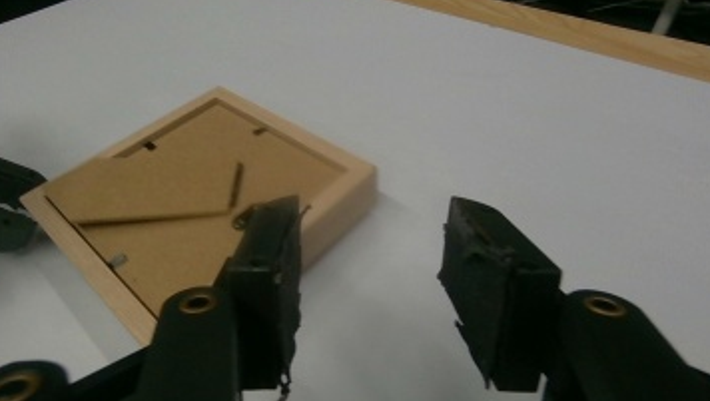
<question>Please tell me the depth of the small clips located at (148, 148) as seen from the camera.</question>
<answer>About 22.4 cm.</answer>
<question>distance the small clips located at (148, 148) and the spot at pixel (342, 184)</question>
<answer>They're about 11.0 cm apart.</answer>
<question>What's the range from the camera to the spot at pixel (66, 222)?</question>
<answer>Looks like 18.3 cm.</answer>
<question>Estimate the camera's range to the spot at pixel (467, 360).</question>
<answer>It's roughly 16.6 cm from the lens.</answer>
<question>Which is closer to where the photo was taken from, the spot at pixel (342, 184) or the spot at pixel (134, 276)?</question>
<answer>Closer: the spot at pixel (134, 276)</answer>
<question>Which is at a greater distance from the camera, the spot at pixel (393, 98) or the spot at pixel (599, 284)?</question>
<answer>The spot at pixel (393, 98) is the more distant one.</answer>
